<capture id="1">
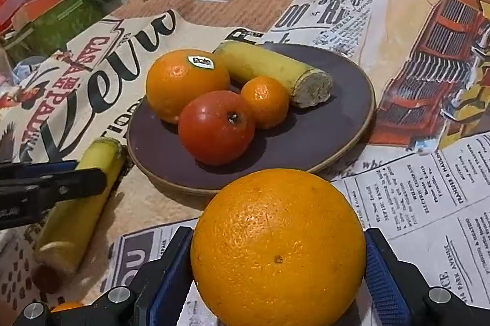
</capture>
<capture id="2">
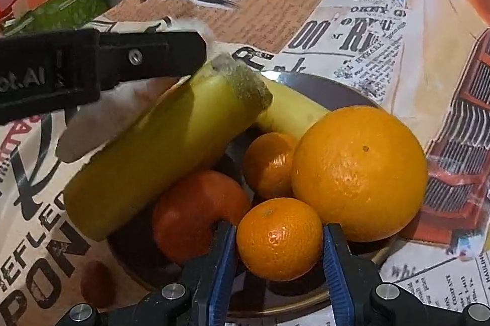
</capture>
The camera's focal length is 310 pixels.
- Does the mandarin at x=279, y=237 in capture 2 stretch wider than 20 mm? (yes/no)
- Yes
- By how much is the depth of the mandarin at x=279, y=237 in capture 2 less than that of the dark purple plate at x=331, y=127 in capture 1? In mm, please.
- 105 mm
